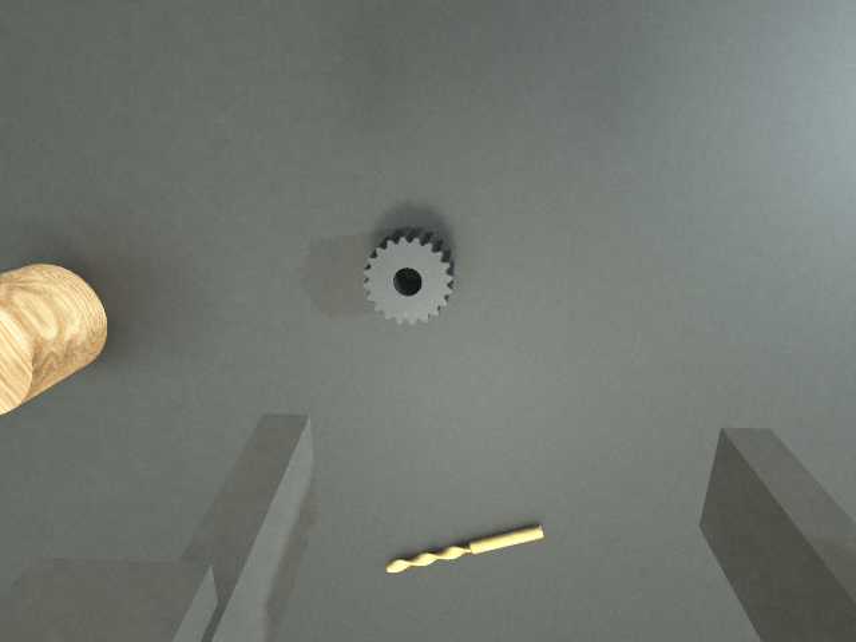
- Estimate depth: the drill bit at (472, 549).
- 262 millimetres
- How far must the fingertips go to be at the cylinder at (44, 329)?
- 190 millimetres
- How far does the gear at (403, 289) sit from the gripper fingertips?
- 127 millimetres
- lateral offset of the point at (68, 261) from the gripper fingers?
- left by 164 millimetres
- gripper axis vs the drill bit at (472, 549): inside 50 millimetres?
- no
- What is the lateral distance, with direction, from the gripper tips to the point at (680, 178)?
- right by 71 millimetres
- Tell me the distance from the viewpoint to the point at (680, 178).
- 214 millimetres
